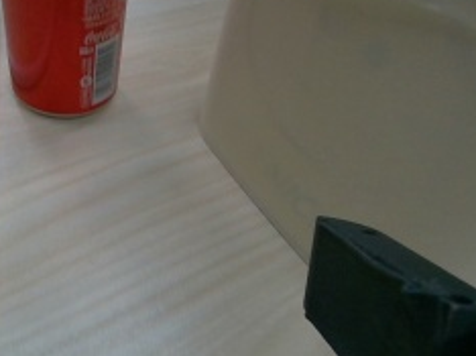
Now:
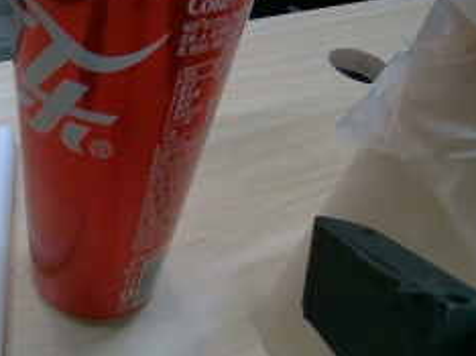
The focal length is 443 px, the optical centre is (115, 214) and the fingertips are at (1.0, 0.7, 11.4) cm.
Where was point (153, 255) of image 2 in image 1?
[105, 37]
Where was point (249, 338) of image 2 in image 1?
[190, 131]
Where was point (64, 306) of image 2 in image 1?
[37, 107]
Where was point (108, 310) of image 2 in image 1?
[73, 105]
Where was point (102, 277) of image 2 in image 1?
[66, 74]
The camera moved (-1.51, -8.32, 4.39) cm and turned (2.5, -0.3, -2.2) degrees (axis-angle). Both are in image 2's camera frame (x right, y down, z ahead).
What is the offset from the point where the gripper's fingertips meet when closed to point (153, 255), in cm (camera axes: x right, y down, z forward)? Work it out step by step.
Match in image 1: (105, 37)
Lens distortion: small
Without the rotation = (105, 37) rotated by (-2.5, 0.3, 2.2) degrees = (114, 59)
Parallax in y = 59 - 255 = -196 px
Pixels from centre = 59 - 214 = -155 px
Depth = (focal length * move down - pixels from centre * move ahead) / parallax = (443 * (-8.32) - (-155) * 4.39) / (-196) = (-3685.76 - (-680.45)) / (-196) = -3005.31 / (-196) = 15.3 cm
Right of the camera = (x - centre x) * depth / focal length = (153 - 115) * 15.3 / 443 = 1.3 cm
Down from the camera = (y - centre y) * depth / focal length = (255 - 214) * 15.3 / 443 = 1.4 cm
Offset = (right, down, depth) - fingertips = (1.3, 1.4, 15.3) - (1.0, 0.7, 11.4) = (0.3, 0.7, 3.9) cm
Between the fingers? no
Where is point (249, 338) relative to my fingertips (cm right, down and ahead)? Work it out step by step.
Match in image 1: (190, 131)
Lens distortion: small
Without the rotation = (190, 131) rotated by (-2.5, 0.3, 2.2) degrees = (195, 154)
Parallax in y = 154 - 338 = -184 px
Pixels from centre = 154 - 214 = -60 px
Depth = (focal length * move down - pixels from centre * move ahead) / parallax = (443 * (-8.32) - (-60) * 4.39) / (-184) = (-3685.76 - (-263.4)) / (-184) = -3422.36 / (-184) = 18.6 cm
Right of the camera = (x - centre x) * depth / focal length = (249 - 115) * 18.6 / 443 = 5.6 cm
Down from the camera = (y - centre y) * depth / focal length = (338 - 214) * 18.6 / 443 = 5.2 cm
Offset = (right, down, depth) - fingertips = (5.6, 5.2, 18.6) - (1.0, 0.7, 11.4) = (4.6, 4.5, 7.2) cm
Between the fingers? no
